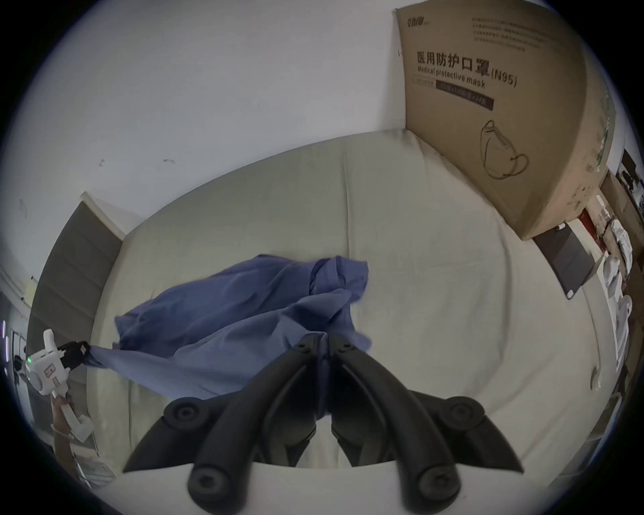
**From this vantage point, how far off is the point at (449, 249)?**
About 272 mm.

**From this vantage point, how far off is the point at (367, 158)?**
About 470 mm.

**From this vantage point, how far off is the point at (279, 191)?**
About 452 mm.

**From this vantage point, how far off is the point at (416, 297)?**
About 243 mm.

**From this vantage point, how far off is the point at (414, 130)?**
About 534 mm.

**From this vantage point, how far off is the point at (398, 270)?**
About 272 mm.

